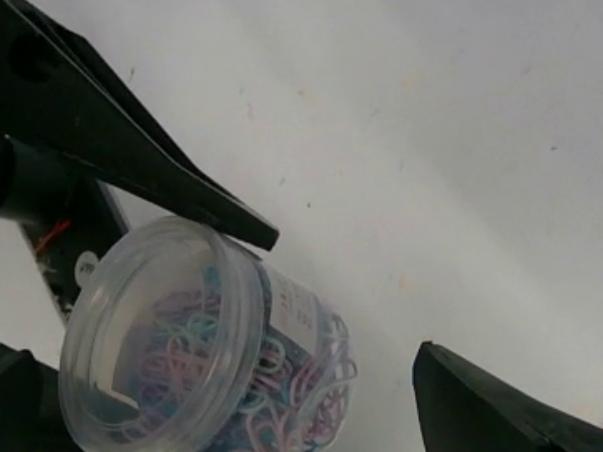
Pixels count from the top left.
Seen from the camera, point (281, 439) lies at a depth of 15.3 centimeters.
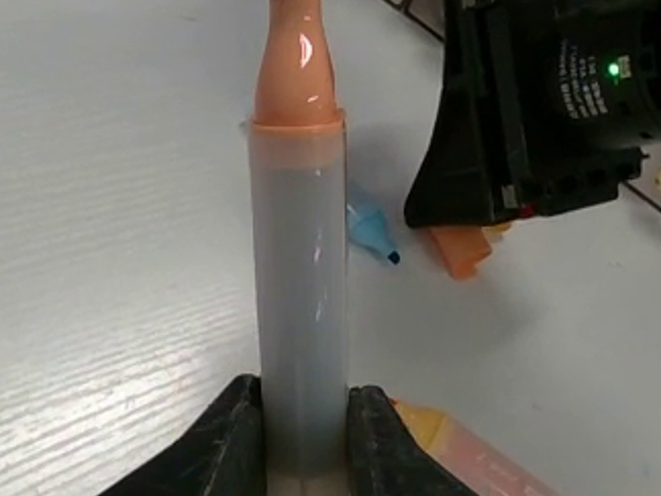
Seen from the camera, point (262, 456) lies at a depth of 10.2 centimeters.
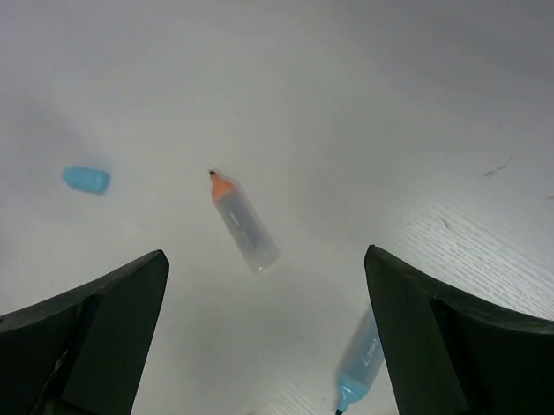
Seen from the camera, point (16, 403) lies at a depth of 6.5 centimeters.
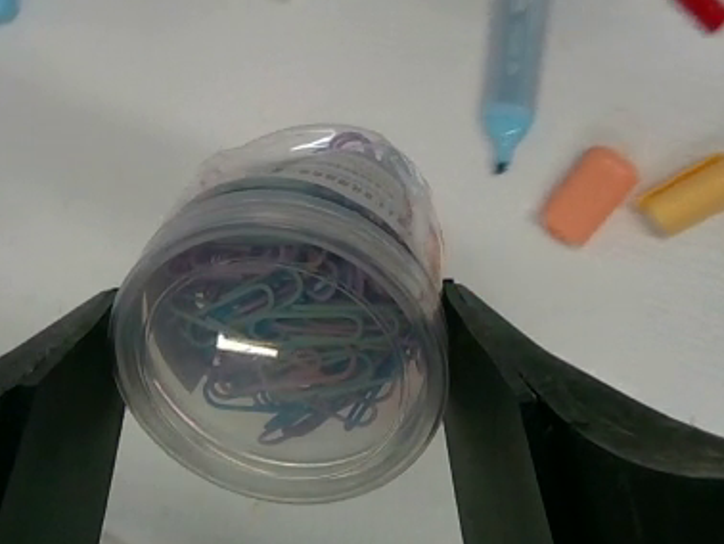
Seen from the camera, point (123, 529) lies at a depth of 45.9 centimeters.
